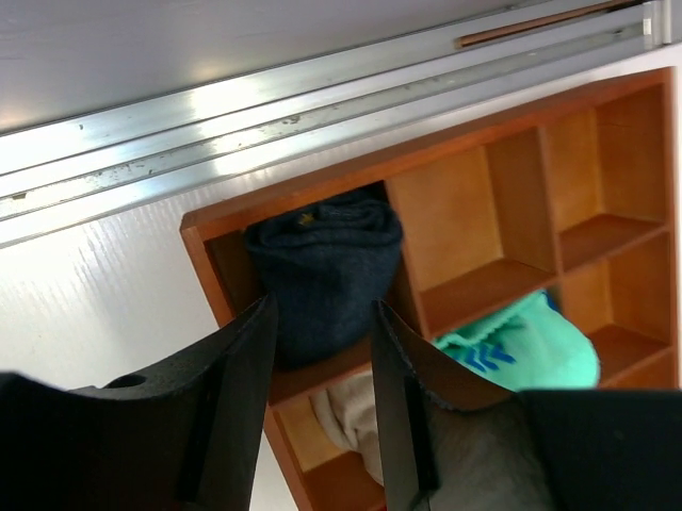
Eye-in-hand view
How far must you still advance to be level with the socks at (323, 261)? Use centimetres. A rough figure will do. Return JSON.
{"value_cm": 3}
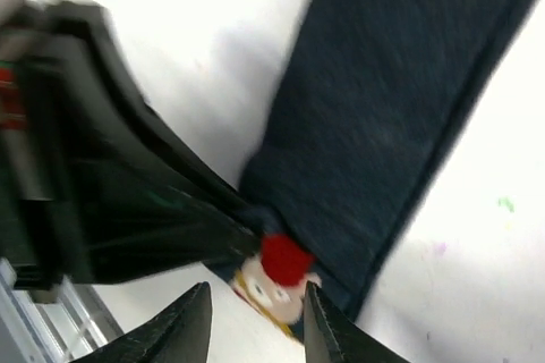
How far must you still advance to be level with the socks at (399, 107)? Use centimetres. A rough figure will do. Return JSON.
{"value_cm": 8}
